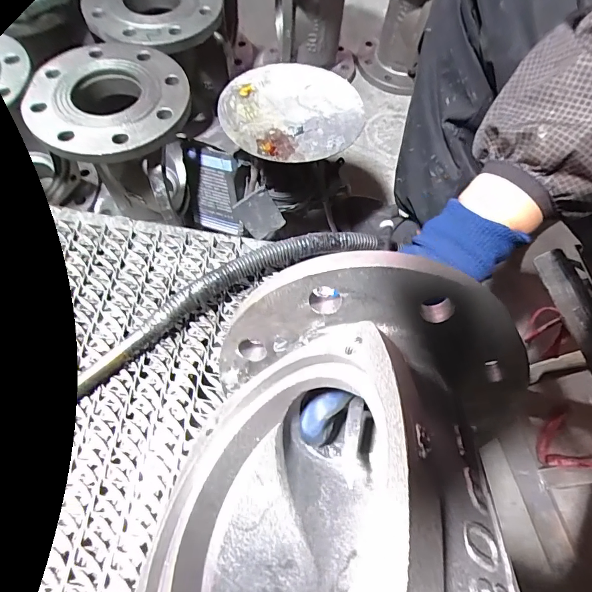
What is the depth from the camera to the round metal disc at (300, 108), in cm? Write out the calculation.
Edges: (217, 113), (365, 113)
Real size across the view ≈ 17.5 cm
Size in the image = 365 - 217 = 148 px
Focal length ≈ 390 px
Depth = focal length · real size / size in the image = 390 · 17.5 / 148 = 46.1 cm
